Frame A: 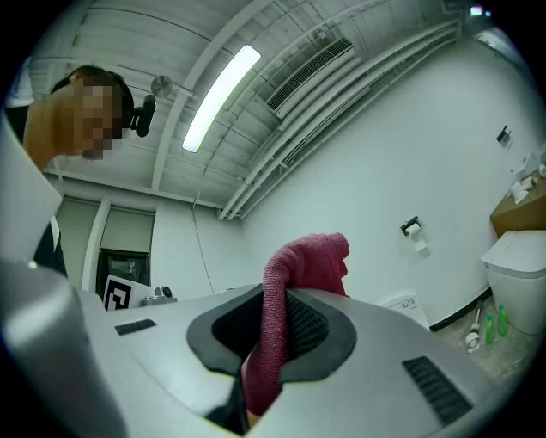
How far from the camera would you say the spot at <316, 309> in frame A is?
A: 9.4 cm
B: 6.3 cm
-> B: 6.3 cm
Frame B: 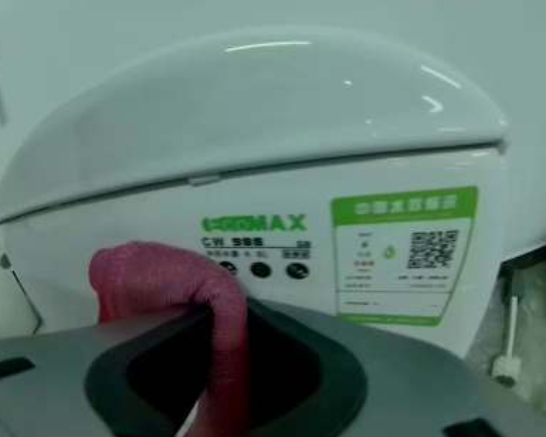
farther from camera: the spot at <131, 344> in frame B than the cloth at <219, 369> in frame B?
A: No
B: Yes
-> A: No
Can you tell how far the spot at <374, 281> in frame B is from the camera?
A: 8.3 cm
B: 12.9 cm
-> A: 8.3 cm
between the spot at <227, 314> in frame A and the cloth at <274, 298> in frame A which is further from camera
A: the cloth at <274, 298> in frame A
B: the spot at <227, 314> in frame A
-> A: the cloth at <274, 298> in frame A
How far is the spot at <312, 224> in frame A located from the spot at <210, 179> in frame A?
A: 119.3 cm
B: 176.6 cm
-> B: 176.6 cm
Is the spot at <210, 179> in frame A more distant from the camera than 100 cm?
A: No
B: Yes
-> B: Yes
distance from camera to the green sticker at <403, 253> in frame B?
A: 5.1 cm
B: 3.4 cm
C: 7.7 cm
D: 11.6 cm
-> C: 7.7 cm
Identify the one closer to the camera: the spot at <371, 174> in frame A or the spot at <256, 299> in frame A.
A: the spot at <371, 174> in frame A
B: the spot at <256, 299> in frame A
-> B: the spot at <256, 299> in frame A
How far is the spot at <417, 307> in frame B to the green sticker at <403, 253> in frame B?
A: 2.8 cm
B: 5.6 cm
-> A: 2.8 cm
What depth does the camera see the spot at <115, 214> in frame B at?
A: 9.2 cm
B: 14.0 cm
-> A: 9.2 cm
